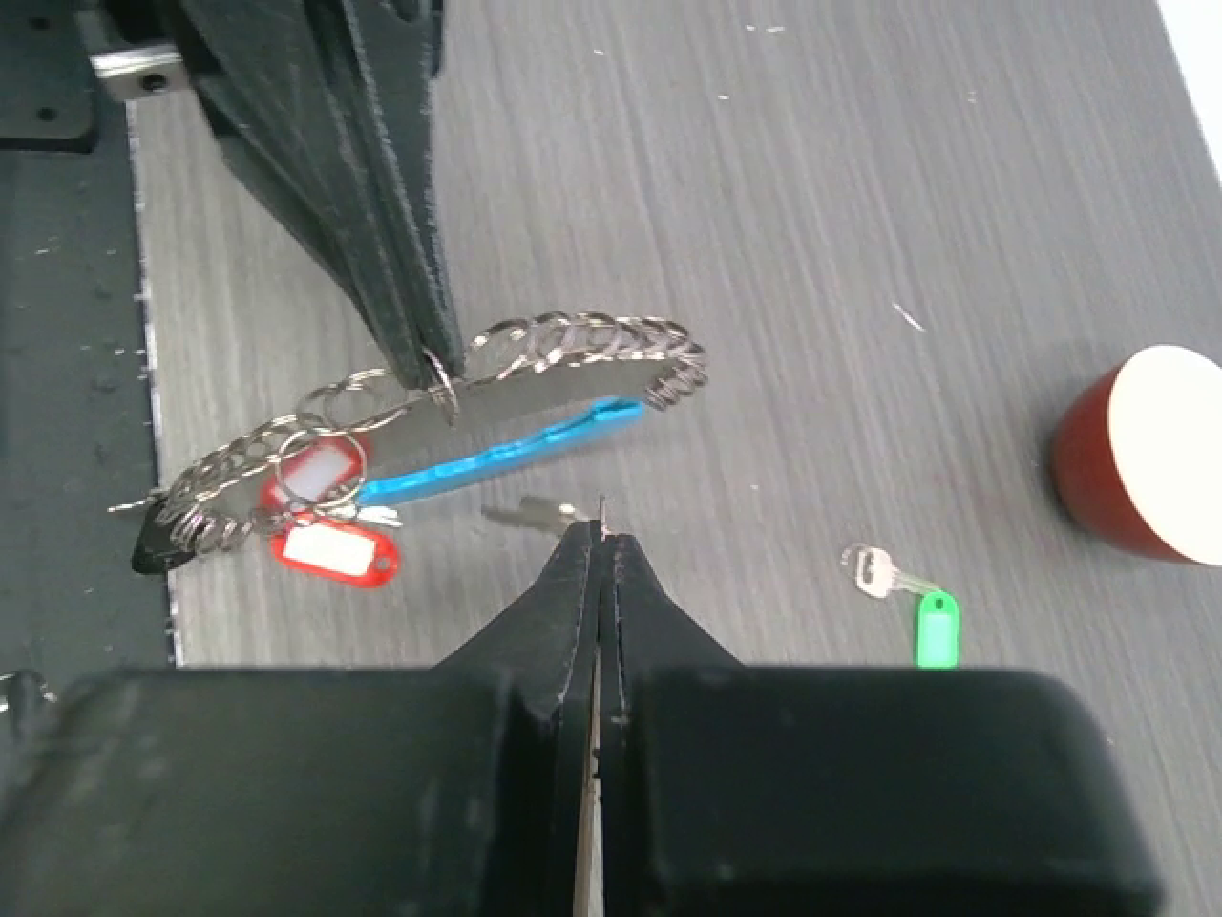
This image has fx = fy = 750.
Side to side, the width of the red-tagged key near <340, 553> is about 2.2 centimetres.
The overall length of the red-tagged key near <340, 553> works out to 4.7 centimetres.
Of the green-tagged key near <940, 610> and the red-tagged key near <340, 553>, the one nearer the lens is the red-tagged key.
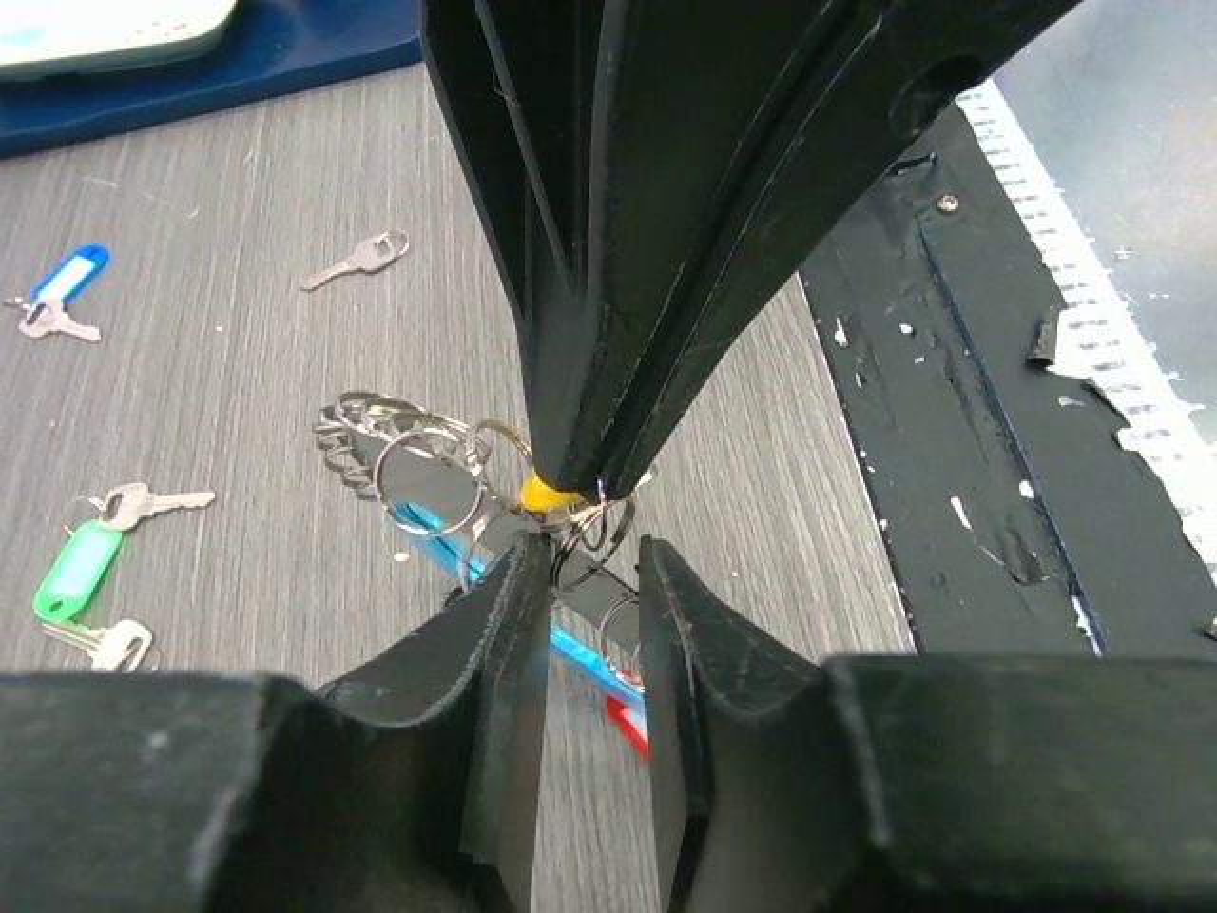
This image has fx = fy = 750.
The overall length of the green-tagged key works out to 4.3 centimetres.
